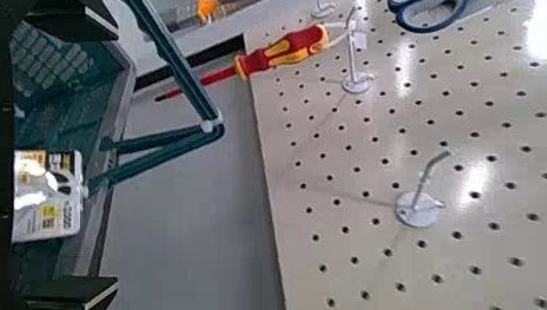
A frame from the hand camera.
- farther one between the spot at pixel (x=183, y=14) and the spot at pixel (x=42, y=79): spot at pixel (x=183, y=14)
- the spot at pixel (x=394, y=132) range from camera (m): 0.318
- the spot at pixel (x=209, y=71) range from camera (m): 0.540
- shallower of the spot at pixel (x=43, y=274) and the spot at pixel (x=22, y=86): spot at pixel (x=43, y=274)
